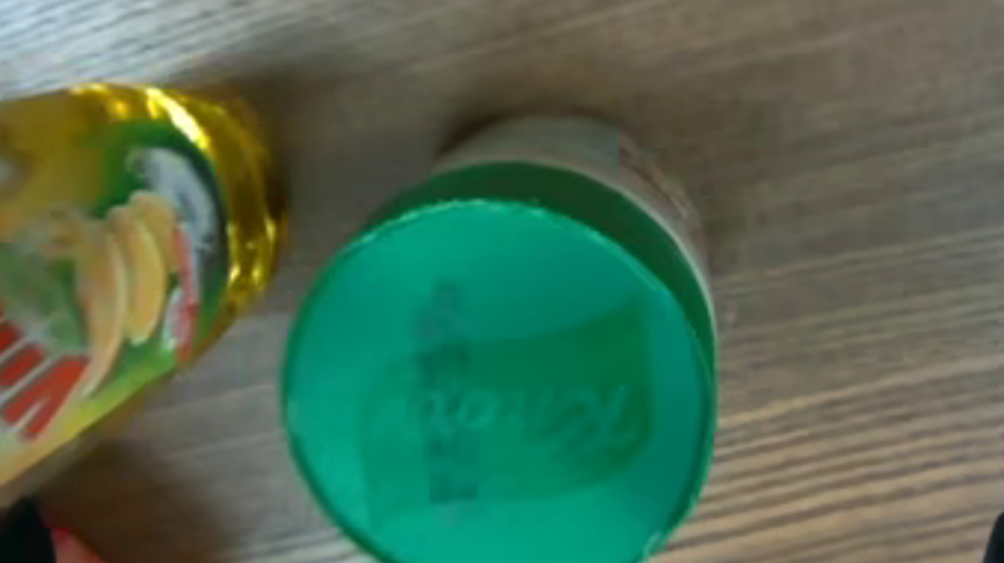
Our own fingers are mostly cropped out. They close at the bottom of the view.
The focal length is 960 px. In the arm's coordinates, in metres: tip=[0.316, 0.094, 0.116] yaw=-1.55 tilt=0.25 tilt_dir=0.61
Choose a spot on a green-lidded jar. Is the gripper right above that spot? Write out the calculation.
Green-lidded jar: at (502, 345)
Going straight down, the gripper lands at: (552, 405)
Gap right in the image: about -0.007 m
Gap up in the image: about 0.007 m
Image right, in the arm's axes = (cos(yaw), sin(yaw)) = (cos(-1.55), sin(-1.55)) = (0.021, -1.000)
Image up, in the arm's axes = (-sin(yaw), cos(yaw)) = (1.000, 0.021)
Move = gap right * image right + gap up * image up = -0.007 * (0.021, -1.000) + 0.007 * (1.000, 0.021) = (0.007, 0.007) m
New position = tip + move = (0.316, 0.094) + (0.007, 0.007) = (0.323, 0.101) m
Distance to move = sqrt(0.007^2 + 0.007^2) = 0.010 m
Lined up (within 0.02 m)? 0.010 < 0.02, so yes
